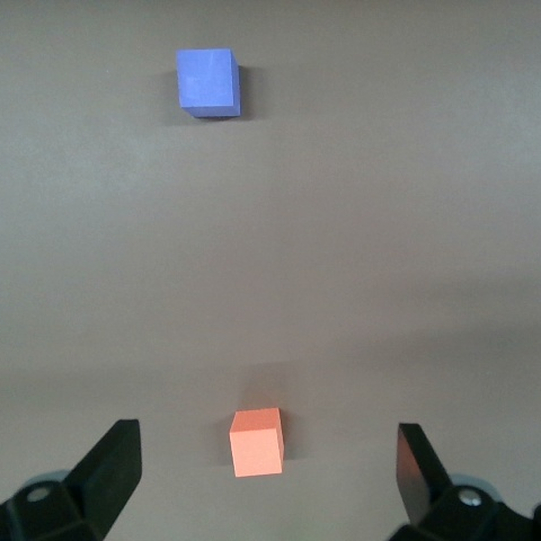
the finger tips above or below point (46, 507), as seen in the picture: above
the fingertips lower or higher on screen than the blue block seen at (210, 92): lower
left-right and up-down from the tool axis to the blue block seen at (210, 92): 0.09 m to the left, 0.22 m up
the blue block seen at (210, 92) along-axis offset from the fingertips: 0.34 m
